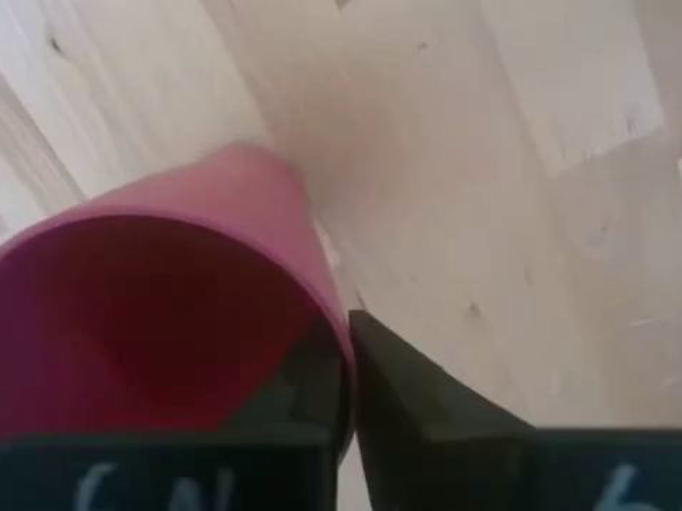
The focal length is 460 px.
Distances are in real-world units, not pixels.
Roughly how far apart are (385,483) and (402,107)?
0.516ft

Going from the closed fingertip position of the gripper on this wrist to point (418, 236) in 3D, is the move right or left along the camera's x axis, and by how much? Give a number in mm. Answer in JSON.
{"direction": "right", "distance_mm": 33}

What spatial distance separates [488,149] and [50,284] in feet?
0.573

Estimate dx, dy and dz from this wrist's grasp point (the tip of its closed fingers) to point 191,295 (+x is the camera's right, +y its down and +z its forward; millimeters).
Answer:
(-57, -4, 53)

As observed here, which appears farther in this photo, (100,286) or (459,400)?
(100,286)

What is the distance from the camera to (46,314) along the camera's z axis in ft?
0.346

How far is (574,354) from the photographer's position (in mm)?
242

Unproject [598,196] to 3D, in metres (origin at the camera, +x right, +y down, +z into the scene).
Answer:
(0.114, -0.026, 0.211)

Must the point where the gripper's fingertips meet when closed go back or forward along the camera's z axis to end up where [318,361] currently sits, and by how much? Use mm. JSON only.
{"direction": "back", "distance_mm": 35}

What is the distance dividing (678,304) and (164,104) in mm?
258

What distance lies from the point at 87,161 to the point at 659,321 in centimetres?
28.7

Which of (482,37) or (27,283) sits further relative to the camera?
(482,37)

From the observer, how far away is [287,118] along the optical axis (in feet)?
0.658

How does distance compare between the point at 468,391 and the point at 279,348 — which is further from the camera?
the point at 279,348

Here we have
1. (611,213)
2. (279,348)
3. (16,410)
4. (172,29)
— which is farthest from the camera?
(611,213)

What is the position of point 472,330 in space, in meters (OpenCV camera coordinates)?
(0.066, 0.038, 0.238)

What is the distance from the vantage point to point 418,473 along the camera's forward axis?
2.54 inches

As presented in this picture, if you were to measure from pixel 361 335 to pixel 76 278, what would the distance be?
0.259 feet

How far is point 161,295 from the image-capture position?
6.01 inches

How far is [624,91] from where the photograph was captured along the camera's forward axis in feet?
0.638

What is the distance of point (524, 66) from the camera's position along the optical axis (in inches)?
7.55

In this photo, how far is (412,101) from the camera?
197mm

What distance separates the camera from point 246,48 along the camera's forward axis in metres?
0.190

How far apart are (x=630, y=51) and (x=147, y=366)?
0.707ft

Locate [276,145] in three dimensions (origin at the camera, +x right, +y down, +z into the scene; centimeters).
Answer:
(-2.9, -4.9, 20.5)

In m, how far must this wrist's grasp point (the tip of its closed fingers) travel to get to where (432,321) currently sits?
0.135

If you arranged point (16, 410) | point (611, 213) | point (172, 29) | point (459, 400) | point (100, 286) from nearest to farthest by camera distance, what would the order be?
point (459, 400)
point (16, 410)
point (100, 286)
point (172, 29)
point (611, 213)
